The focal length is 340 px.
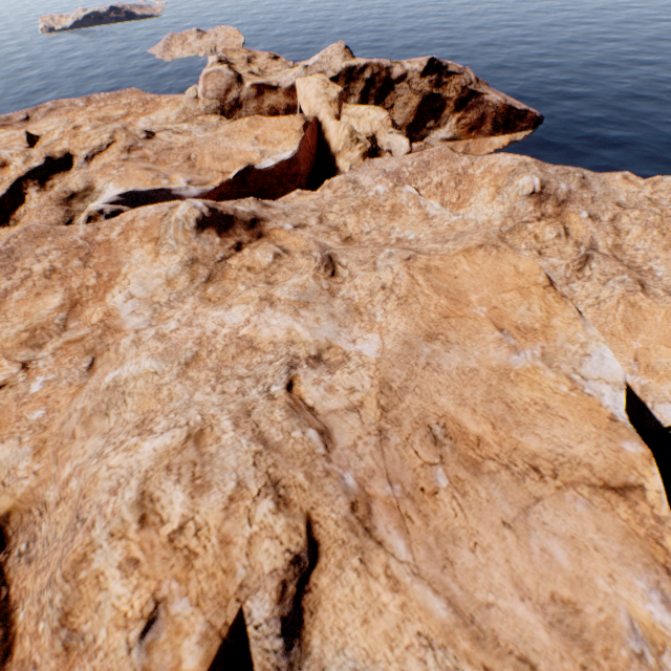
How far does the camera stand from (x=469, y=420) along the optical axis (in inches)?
520

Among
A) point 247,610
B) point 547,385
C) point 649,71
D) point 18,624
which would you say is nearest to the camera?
point 247,610

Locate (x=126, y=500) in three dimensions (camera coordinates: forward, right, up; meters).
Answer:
(10.12, -6.31, -4.98)

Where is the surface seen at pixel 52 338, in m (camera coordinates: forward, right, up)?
(17.62, -14.84, -0.14)

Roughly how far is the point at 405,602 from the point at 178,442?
8.30 metres

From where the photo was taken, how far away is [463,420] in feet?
43.5

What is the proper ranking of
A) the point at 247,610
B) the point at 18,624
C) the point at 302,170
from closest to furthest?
the point at 247,610 → the point at 18,624 → the point at 302,170

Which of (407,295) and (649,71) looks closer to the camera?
(407,295)

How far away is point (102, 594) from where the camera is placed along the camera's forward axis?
8.98 m

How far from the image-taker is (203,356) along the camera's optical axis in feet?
51.6

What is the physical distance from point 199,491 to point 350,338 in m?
8.65

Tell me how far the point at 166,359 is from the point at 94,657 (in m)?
10.4

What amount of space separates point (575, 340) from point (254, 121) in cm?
4050

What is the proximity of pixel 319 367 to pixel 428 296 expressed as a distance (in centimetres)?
627

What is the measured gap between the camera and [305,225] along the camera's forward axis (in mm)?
24234

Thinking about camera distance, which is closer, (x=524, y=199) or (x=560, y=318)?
(x=560, y=318)

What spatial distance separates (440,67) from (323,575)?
63.5 meters

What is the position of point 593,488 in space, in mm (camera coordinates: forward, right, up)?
(11328, 8726, -5151)

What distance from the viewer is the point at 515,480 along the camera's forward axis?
1188cm

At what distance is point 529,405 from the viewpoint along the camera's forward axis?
13.5 metres

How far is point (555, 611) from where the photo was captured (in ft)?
28.9

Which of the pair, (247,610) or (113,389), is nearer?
(247,610)

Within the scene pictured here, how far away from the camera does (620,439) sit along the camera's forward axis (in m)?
11.8
